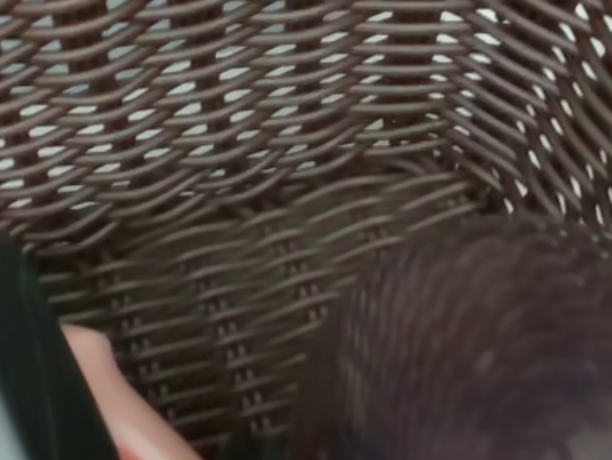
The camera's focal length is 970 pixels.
Seen from the camera, pixel <128, 131> lies at a depth of 0.210 m.
The depth of pixel <197, 443> is 0.219 m.
Pixel <294, 131> appears at a camera distance of 0.231 m.
In this image, the depth of pixel <422, 51> is roughly 0.219 m.
The camera sees pixel <83, 226> at a depth of 0.224 m.
Looking through the camera, pixel <360, 99> is about 0.229 m away.
